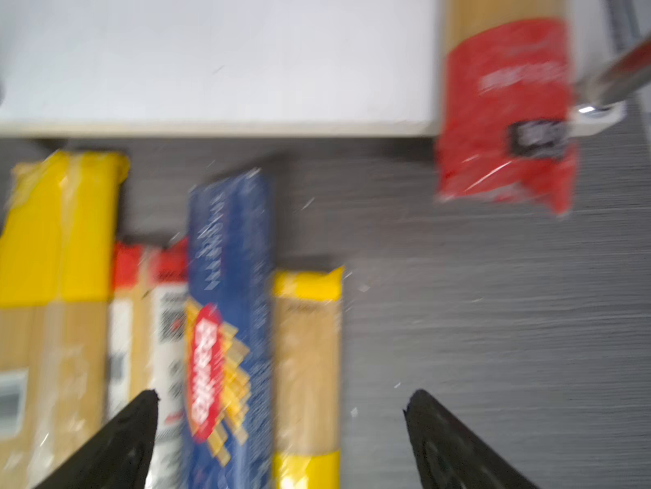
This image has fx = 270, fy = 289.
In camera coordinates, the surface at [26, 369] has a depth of 6.6 in.
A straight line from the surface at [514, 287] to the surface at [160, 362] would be 12.1 in long.
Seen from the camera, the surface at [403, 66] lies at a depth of 8.5 in.
